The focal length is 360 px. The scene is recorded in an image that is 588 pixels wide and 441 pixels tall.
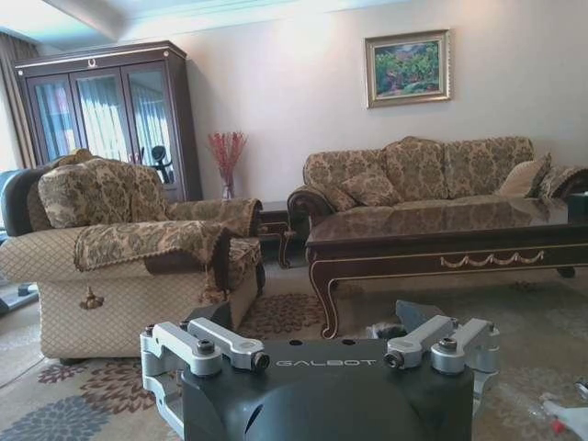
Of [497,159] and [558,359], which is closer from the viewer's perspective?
[558,359]

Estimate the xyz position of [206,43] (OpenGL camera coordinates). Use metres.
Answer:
(-0.888, 1.813, -3.591)

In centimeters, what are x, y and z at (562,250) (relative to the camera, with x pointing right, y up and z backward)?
(120.2, -11.2, -161.7)

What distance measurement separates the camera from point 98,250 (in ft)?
4.772

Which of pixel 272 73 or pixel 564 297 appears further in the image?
pixel 272 73

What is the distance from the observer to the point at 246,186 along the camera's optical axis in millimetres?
3797

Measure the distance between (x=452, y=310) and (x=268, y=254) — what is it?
6.440 feet

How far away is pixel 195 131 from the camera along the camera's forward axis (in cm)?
375.2

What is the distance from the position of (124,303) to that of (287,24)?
3.036m

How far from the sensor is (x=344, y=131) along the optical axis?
362.0 cm

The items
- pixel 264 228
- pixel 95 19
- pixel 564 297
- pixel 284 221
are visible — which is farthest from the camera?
pixel 95 19

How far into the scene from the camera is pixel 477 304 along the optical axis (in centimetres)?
204.2

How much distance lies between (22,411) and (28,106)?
3182 mm

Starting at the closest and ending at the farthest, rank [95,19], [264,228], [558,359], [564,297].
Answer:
[558,359] < [564,297] < [264,228] < [95,19]

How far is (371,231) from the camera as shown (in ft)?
5.844

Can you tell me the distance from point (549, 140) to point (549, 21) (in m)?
1.059

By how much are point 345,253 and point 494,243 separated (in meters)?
0.673

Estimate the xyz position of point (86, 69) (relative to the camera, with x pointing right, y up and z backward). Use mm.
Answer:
(-1936, 1450, -3337)

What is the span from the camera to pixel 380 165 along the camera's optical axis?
335.1 cm

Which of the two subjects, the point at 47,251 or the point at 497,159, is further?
the point at 497,159

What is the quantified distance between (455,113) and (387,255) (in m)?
2.442

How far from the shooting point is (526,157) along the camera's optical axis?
3165mm

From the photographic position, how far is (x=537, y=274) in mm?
2406
